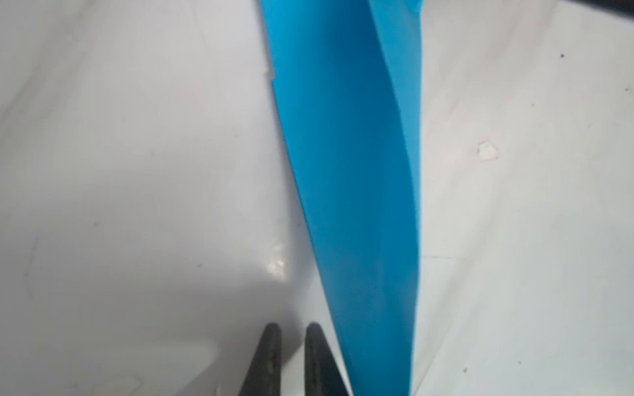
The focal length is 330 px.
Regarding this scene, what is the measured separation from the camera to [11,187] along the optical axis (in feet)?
0.220

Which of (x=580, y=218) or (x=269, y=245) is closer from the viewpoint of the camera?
(x=269, y=245)

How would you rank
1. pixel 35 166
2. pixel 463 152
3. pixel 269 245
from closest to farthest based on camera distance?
pixel 35 166, pixel 269 245, pixel 463 152

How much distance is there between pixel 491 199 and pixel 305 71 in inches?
3.50

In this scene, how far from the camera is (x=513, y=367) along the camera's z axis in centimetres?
15.4

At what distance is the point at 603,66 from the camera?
14.9cm

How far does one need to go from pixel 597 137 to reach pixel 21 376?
21.8 cm

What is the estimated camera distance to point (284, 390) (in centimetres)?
10.8

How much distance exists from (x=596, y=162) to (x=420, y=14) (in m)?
0.114

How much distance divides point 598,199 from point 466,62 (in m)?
0.100

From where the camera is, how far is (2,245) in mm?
69

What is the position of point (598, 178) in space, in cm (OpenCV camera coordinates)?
(12.8, -0.9, 15.9)

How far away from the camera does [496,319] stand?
0.474 ft

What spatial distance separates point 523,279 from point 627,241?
0.075 meters

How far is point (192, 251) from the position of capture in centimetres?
8.7

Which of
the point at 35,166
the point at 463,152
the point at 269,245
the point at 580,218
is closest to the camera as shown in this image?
the point at 35,166

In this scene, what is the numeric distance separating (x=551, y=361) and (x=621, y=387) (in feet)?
0.218

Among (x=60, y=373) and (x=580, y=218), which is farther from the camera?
(x=580, y=218)

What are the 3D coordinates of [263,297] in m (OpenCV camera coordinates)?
(-0.016, 0.026, 0.099)

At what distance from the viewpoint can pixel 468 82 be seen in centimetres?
11.7

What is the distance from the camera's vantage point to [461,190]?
12.4cm

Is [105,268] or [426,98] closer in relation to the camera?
[105,268]

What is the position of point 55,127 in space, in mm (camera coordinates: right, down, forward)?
(-59, -15, 68)
